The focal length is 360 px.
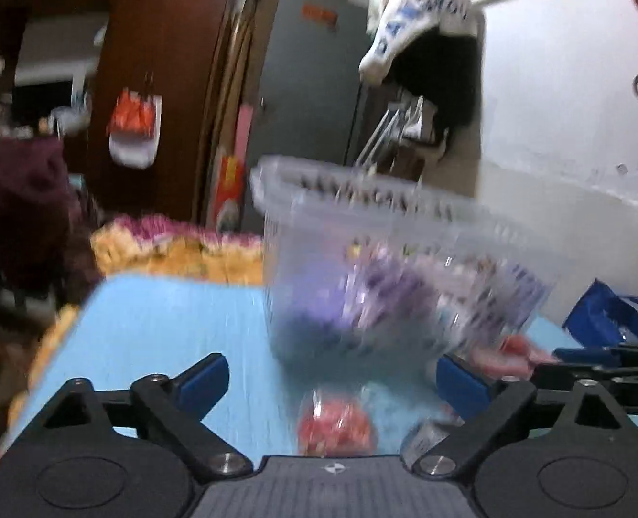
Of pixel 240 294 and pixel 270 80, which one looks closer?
pixel 240 294

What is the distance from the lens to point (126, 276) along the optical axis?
324 mm

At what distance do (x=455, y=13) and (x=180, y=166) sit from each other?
5.930ft

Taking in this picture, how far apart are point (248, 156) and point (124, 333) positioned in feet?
8.05

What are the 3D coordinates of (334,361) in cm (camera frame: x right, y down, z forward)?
(1.2, 7.6, 25.7)

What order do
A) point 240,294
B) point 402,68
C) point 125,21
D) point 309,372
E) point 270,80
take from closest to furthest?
point 309,372, point 240,294, point 402,68, point 125,21, point 270,80

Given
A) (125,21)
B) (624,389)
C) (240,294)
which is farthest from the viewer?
(125,21)

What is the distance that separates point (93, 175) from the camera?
1.99 meters

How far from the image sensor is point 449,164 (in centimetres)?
138.8

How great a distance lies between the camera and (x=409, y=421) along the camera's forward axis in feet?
0.73

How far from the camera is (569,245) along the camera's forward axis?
79.7cm

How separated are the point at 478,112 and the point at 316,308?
1308 mm

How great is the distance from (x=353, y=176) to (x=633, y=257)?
736 mm

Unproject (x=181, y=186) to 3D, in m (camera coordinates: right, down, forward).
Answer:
(-0.896, -0.481, 2.180)

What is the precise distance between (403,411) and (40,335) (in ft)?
2.47

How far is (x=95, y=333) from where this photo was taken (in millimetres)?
233

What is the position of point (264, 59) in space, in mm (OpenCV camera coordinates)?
(-405, -1452, 2274)

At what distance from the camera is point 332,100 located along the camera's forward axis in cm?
253.8

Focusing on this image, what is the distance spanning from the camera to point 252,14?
226.9 cm

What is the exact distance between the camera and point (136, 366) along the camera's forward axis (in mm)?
215

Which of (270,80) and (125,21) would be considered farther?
(270,80)

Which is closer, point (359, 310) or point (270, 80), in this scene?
point (359, 310)

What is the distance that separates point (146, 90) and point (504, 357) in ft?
7.80
